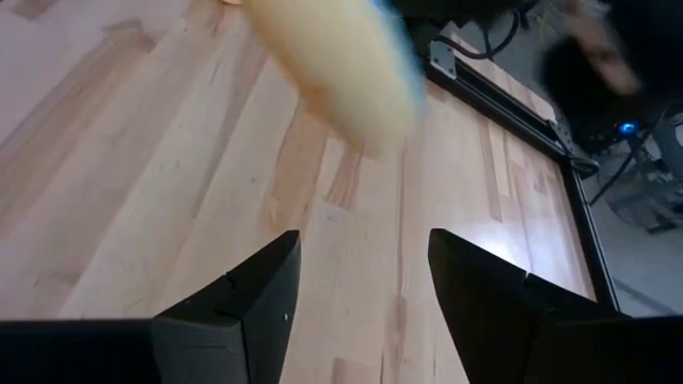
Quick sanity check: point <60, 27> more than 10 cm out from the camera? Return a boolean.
True
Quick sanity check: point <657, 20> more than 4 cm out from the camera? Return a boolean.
True
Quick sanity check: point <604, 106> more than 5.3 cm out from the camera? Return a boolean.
True
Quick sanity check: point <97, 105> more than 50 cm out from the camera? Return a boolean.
False
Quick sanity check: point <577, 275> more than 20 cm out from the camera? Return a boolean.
True
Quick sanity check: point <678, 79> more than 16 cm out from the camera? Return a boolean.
False
